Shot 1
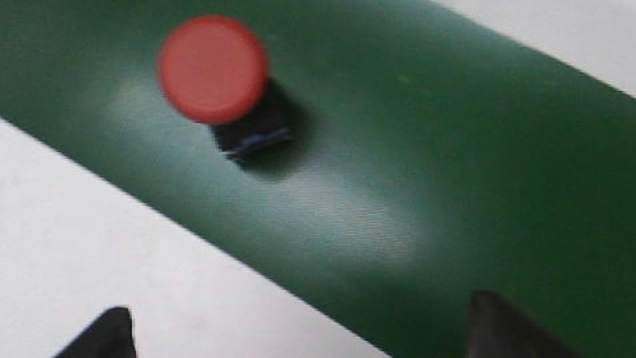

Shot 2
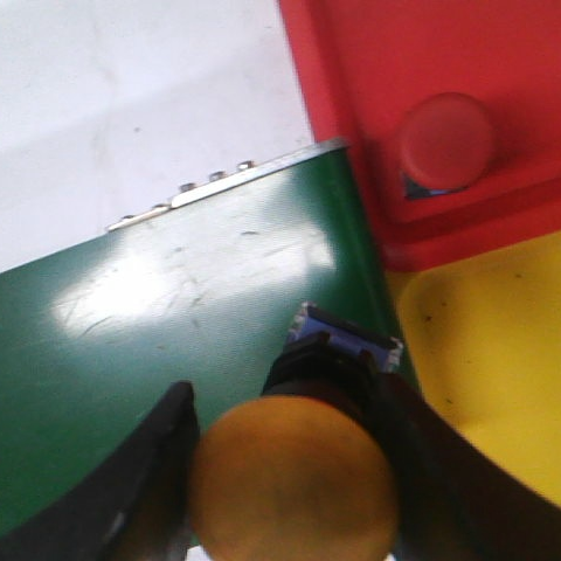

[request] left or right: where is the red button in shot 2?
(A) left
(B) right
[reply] B
